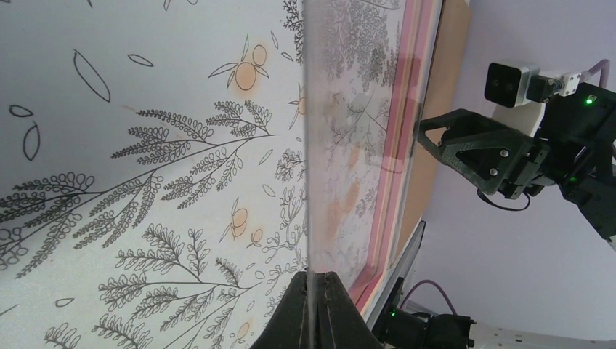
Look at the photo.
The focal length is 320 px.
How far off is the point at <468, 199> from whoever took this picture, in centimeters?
~73.0 cm.
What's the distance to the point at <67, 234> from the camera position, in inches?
~3.1 in.
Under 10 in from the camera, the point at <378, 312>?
No.
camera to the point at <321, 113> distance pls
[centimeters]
~18.0 cm.
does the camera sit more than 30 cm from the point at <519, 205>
Yes.
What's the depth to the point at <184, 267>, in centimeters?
~11.8 cm.
